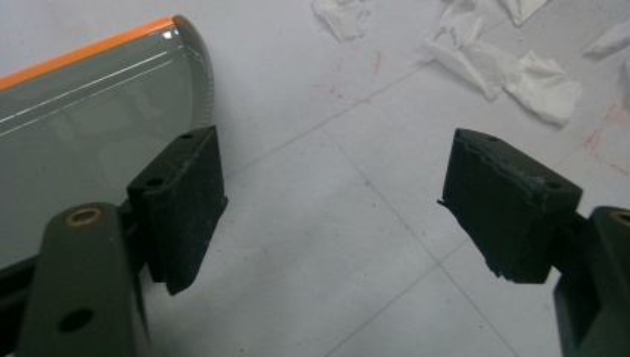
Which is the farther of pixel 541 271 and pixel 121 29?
pixel 121 29

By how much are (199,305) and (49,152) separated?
0.115 meters

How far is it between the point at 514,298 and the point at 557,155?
0.282ft

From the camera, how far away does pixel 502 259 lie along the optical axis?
0.266ft

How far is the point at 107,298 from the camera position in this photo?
5.3cm

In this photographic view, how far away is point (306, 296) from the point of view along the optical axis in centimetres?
13.9

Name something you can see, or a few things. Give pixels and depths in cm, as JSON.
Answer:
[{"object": "dustpan", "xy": [80, 125], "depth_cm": 17.3}]

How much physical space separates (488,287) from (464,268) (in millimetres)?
12

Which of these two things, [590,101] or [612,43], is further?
[612,43]

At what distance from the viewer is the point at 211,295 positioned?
0.454ft

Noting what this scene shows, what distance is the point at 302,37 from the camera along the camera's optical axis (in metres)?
0.210

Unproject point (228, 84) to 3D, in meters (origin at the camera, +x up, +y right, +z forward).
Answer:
(0.056, -0.052, 0.191)

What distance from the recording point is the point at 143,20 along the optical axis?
213 mm

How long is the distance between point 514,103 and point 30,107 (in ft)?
0.904

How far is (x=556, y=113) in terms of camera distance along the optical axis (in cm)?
18.4

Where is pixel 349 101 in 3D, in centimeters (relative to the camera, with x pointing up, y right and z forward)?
(4.5, 2.0, 18.8)

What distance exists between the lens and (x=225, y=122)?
17.9 centimetres

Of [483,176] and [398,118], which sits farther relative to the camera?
[398,118]
